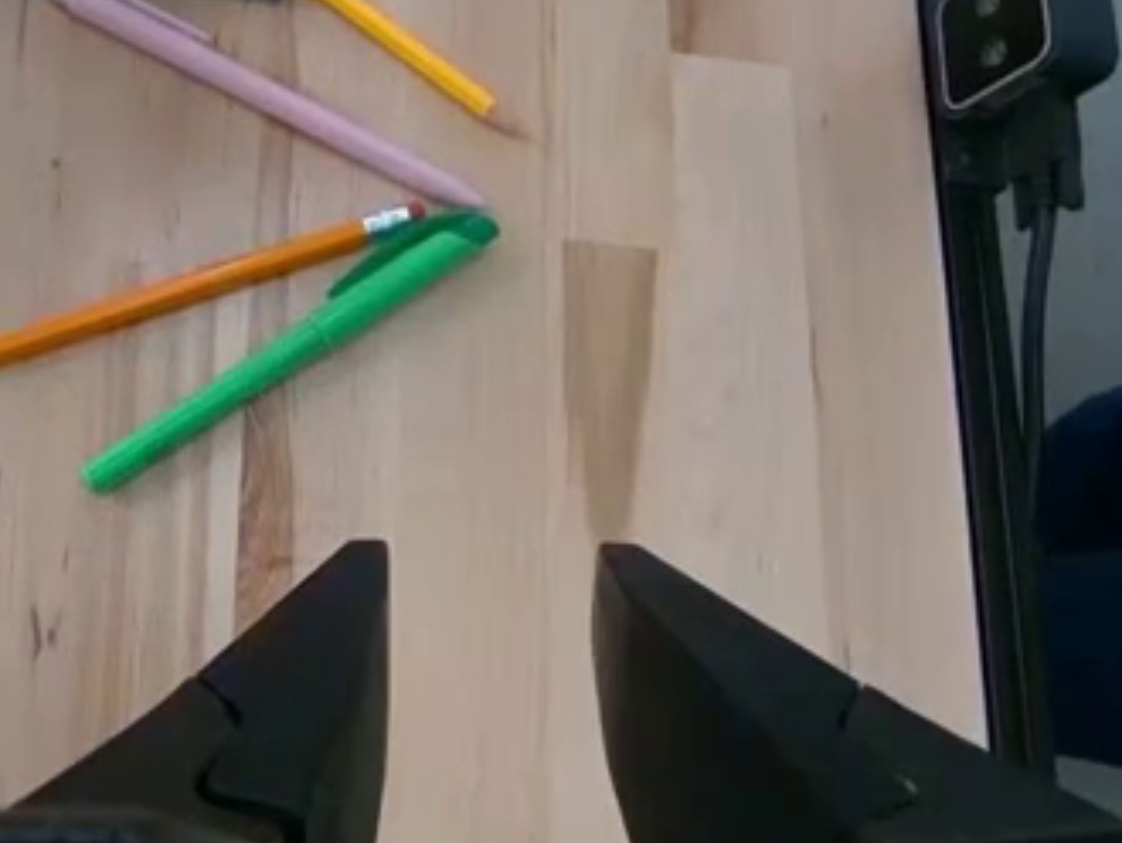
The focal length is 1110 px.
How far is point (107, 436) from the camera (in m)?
0.307
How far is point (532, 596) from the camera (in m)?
0.322
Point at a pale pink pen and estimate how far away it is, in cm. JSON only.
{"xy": [110, 8], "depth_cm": 32.7}
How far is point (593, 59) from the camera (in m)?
0.362
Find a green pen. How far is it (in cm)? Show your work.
Pixel: (419, 256)
Edges: (86, 484), (478, 214)
Apparent size = sqrt((478 - 86)^2 + (484 - 214)^2) = 476 px
Actual size ≈ 13.7 cm
Depth = focal length * actual size / apparent size = 1110 * 13.7 / 476 = 31.9 cm
